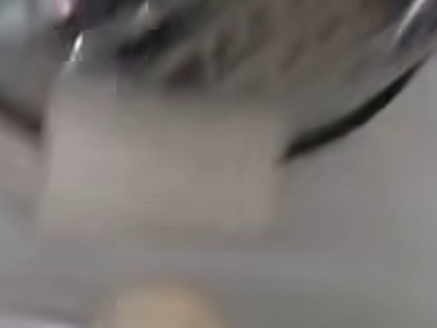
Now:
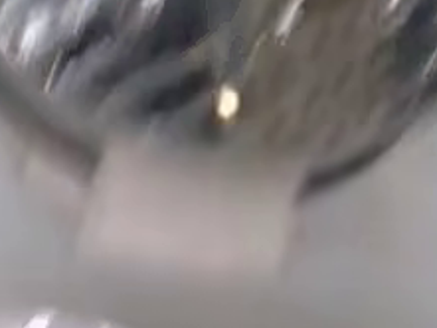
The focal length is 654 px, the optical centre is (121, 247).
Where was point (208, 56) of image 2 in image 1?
[175, 3]
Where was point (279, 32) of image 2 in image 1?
out of view
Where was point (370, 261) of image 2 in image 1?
[371, 246]
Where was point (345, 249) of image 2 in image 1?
[342, 234]
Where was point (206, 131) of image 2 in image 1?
[177, 87]
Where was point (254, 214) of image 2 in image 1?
[232, 166]
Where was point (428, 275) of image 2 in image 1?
[434, 258]
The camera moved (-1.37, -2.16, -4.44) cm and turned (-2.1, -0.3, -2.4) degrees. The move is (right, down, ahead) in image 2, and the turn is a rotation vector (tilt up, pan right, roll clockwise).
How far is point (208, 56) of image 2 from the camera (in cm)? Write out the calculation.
In image 1: (175, 3)
Lens distortion: small
Without the rotation = (175, 3) rotated by (2.1, 0.3, 2.4) degrees = (190, -22)
Parallax in y = -22 − 56 = -78 px
Pixels from centre = -22 − 247 = -269 px
Depth = (focal length × move down − pixels from centre × move ahead) / parallax = (654 × (-2.16) − (-269) × (-4.44)) / (-78) = (-1412.64 − 1194.36) / (-78) = -2607 / (-78) = 33.4 cm
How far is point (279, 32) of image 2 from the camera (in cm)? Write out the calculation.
In image 1: out of view, so can't triangulate
Depth by eye ≈ 34.4 cm
